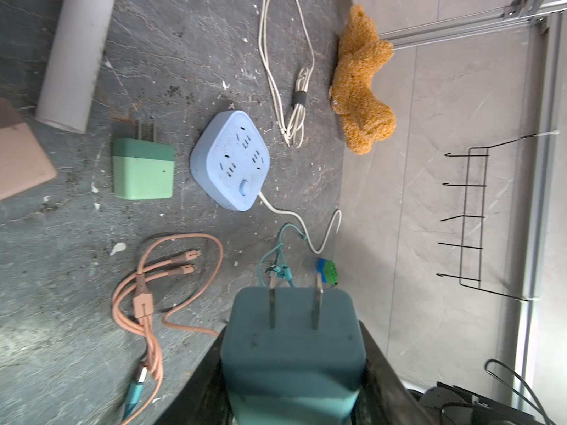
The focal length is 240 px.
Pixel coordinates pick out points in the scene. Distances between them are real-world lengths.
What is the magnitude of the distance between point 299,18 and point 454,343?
32.12 inches

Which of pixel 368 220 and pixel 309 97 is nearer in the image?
pixel 309 97

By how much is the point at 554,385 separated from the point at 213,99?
89.1 centimetres

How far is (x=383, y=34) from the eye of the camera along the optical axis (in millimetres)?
676

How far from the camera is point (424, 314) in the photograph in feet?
2.185

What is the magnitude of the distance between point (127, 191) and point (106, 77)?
0.086 metres

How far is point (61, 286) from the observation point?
7.30 inches

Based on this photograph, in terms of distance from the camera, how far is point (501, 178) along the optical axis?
22.42 inches

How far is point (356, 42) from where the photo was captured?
0.533 m

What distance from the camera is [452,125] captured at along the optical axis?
62.3cm

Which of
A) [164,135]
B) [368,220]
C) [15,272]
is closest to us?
[15,272]

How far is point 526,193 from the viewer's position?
0.544 m

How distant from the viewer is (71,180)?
0.182m

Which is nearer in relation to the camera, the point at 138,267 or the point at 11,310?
the point at 11,310

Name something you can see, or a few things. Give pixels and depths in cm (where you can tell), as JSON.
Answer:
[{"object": "pink multi-head cable", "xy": [142, 299]}, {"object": "teal wall charger", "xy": [291, 353], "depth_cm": 7.1}, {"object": "blue power strip", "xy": [231, 158], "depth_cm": 27.4}, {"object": "teal cable", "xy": [285, 273]}]

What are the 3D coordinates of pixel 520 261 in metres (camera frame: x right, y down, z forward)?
(0.574, 0.110, 0.552)

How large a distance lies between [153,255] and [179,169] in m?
0.085

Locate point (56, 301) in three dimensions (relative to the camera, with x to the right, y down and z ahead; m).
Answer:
(-0.166, 0.061, 0.184)
